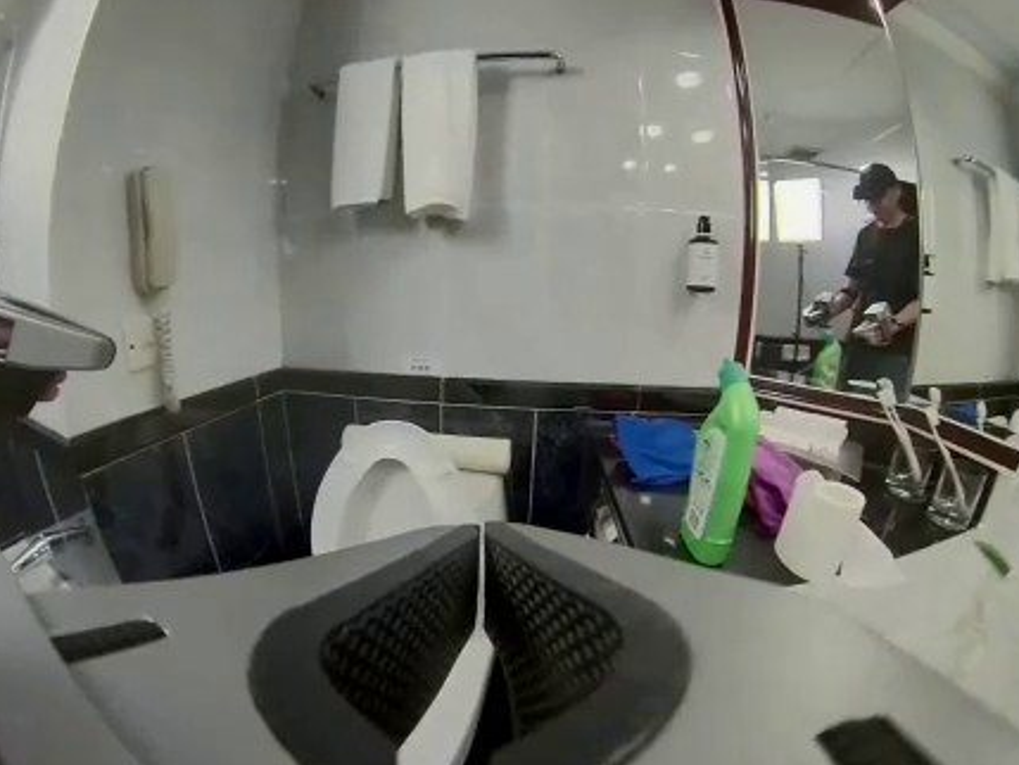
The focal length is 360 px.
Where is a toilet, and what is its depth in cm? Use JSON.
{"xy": [395, 478], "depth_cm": 66.4}
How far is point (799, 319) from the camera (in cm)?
65.4
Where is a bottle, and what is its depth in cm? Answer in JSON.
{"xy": [728, 435], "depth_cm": 32.6}
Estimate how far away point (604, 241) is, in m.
0.753
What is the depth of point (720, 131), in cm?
67.5
